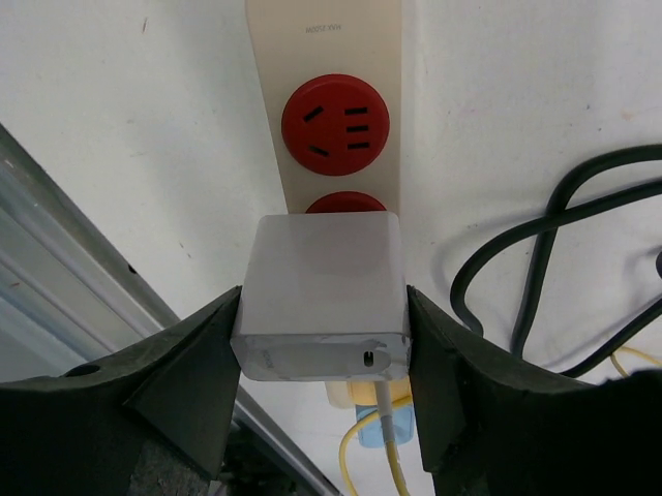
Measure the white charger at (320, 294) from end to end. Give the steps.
Actual span: about 6.1 cm
Endpoints: (320, 214), (320, 379)
Apparent span = 379 - 214 = 165 px
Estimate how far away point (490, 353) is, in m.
0.09
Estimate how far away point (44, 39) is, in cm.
14.4
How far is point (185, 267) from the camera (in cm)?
22.1
